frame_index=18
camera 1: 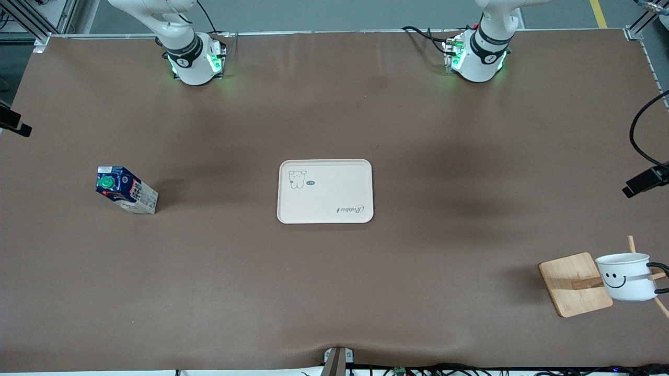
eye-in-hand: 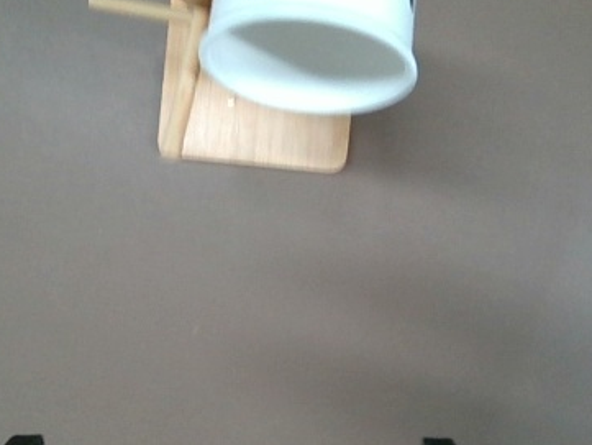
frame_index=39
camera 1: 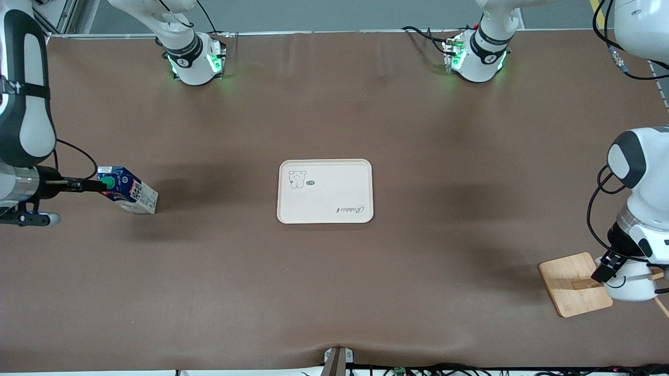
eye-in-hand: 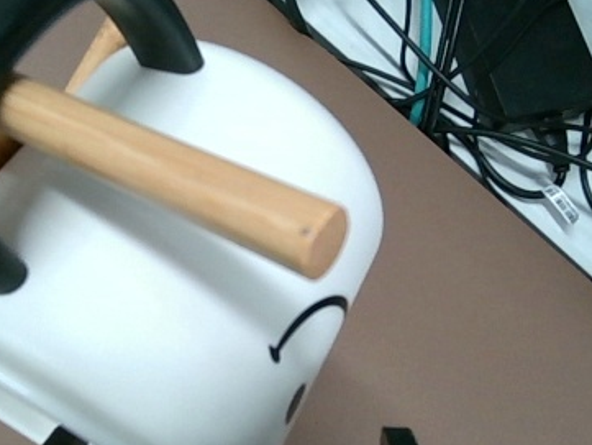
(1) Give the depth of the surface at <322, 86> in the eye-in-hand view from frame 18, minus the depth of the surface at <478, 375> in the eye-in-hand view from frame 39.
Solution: -0.106 metres
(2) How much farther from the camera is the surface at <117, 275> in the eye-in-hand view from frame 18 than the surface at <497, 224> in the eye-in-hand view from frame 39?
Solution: 0.101 metres
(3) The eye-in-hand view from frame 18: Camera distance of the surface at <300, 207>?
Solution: 0.547 metres
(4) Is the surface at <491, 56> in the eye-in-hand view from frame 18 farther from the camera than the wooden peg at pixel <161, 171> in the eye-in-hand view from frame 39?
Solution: yes
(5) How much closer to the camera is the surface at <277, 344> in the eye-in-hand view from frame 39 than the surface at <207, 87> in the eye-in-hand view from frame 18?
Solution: 0.422 metres
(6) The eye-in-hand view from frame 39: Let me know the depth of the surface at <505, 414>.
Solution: 0.418 metres
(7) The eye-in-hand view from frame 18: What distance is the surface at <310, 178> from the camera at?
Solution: 0.547 metres
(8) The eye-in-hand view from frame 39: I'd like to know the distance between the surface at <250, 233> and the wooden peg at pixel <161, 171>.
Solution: 0.015 metres
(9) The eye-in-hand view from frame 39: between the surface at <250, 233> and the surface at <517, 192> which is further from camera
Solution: the surface at <517, 192>
